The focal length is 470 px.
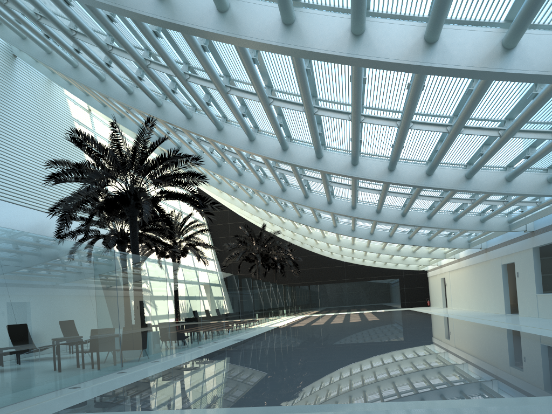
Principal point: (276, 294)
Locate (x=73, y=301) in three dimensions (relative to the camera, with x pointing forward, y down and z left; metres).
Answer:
(8.68, 0.13, 3.74)

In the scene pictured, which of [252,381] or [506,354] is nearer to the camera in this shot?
[252,381]

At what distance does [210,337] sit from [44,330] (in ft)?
29.9

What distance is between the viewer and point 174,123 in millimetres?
13118

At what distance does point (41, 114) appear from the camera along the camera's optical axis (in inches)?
848

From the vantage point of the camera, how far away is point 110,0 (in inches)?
268

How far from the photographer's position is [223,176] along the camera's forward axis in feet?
62.9

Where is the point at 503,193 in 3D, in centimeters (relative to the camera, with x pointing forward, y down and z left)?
(1180, -253, -572)

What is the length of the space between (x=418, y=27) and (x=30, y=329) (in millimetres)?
7150

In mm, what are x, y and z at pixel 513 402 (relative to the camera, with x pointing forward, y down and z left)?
(5062, 1163, -2557)

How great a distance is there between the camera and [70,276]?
8651mm

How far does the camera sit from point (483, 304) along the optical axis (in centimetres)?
2480

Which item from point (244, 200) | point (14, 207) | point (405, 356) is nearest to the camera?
point (405, 356)

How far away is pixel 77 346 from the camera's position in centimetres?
871

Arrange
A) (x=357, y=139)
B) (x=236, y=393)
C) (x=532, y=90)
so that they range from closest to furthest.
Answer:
(x=236, y=393), (x=532, y=90), (x=357, y=139)

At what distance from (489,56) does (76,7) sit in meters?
8.11

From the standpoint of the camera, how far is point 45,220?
763 inches

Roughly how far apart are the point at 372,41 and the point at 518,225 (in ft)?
41.5

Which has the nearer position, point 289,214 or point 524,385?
point 524,385

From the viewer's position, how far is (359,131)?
32.4ft

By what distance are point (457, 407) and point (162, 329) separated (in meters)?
9.10

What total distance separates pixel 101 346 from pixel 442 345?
764cm
